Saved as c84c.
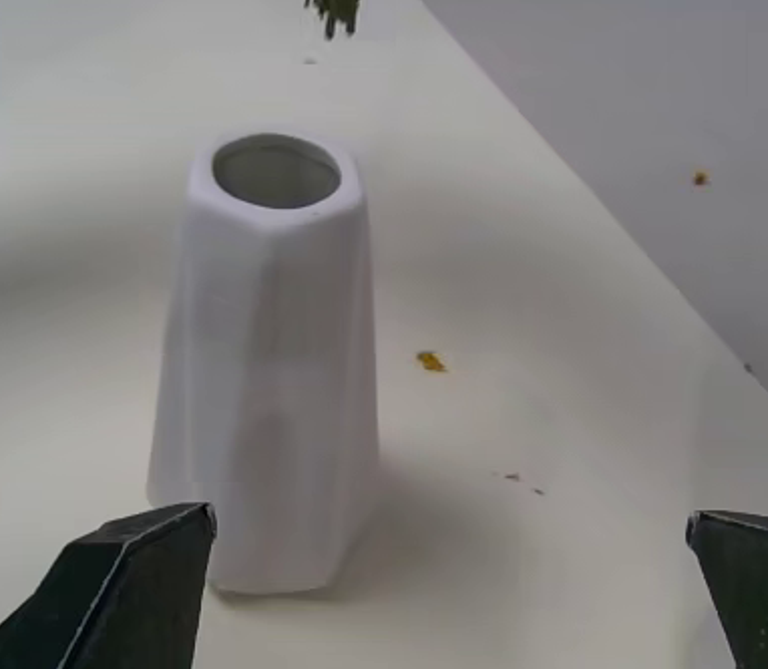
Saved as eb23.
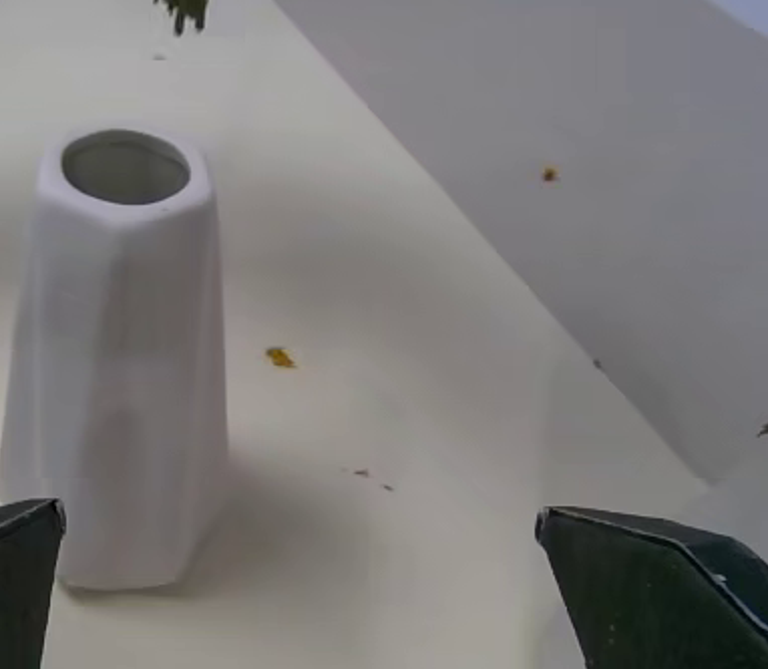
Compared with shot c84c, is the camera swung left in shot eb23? No.
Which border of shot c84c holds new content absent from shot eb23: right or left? Left.
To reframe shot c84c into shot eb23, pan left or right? Right.
